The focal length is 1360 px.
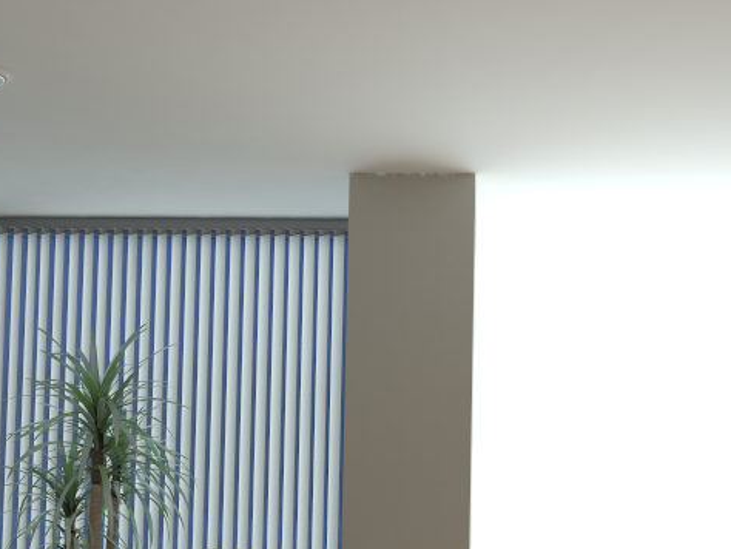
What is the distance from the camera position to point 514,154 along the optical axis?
631 centimetres

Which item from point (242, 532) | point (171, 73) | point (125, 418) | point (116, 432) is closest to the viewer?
point (171, 73)

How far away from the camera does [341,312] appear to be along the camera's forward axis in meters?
7.48

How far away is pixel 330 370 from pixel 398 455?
121 centimetres

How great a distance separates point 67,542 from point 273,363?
5.51ft

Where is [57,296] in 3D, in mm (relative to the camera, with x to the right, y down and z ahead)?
(-1696, 133, 7657)

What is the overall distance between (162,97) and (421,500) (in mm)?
2135

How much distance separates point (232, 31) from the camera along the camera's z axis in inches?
198

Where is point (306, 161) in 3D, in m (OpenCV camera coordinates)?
(-0.27, -0.51, 6.50)

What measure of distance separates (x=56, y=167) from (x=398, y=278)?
172cm

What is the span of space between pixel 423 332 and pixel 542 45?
1.82 meters

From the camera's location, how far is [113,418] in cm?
629

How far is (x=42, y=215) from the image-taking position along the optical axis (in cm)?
761

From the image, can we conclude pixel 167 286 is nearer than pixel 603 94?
No

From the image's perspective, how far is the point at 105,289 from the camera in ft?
25.0

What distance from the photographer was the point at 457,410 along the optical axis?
637 cm

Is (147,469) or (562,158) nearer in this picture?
(562,158)

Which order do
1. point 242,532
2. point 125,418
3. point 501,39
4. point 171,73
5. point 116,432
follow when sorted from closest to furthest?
point 501,39 < point 171,73 < point 116,432 < point 125,418 < point 242,532

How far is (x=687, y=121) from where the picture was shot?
19.0ft

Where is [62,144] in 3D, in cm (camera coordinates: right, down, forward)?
(-136, -57, 637)

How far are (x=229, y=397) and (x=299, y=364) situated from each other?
43cm

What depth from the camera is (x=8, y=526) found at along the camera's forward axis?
740 centimetres

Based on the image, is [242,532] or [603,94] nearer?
[603,94]
